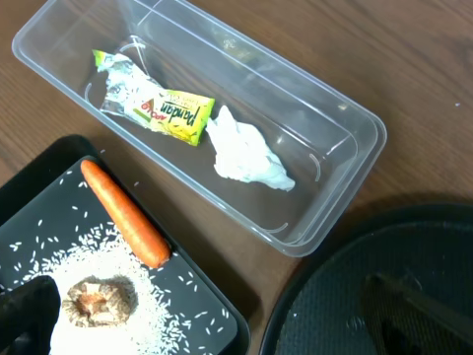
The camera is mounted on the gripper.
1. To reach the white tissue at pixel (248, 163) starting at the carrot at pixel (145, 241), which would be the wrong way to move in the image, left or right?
left
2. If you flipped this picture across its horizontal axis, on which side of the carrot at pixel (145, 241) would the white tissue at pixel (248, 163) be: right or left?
right
